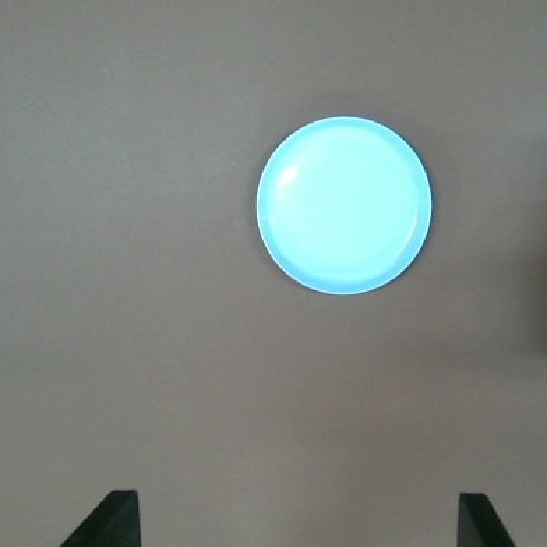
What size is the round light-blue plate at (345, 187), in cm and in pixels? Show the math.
Actual size ~ 18.4 cm
Edges: (343, 117), (343, 293)
Apparent size = 293 - 117 = 176 px
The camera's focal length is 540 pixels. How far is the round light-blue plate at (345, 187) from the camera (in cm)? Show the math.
Depth = focal length * actual size / apparent size = 540 * 18.4 / 176 = 56.5 cm
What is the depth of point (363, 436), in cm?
64.8
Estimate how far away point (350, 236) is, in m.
0.591
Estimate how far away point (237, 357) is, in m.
0.632
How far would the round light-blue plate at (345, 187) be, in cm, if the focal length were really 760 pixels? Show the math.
Depth = focal length * actual size / apparent size = 760 * 18.4 / 176 = 79.5 cm
